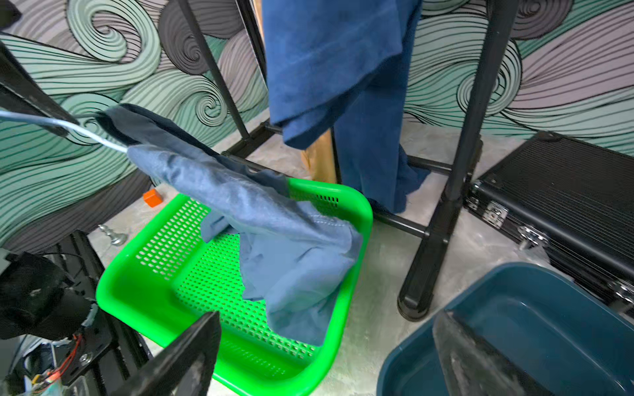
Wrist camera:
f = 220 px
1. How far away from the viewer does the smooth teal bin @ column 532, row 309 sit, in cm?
Maybe 28.5 cm.
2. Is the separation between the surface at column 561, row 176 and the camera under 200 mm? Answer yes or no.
No
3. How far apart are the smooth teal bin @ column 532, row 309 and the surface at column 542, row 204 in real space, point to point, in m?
Roughly 0.139 m.
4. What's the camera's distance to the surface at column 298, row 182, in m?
Roughly 0.389 m from the viewpoint.
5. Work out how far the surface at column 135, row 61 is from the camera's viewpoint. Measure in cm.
57.1 cm or so.
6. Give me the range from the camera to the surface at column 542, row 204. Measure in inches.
About 12.7 in.
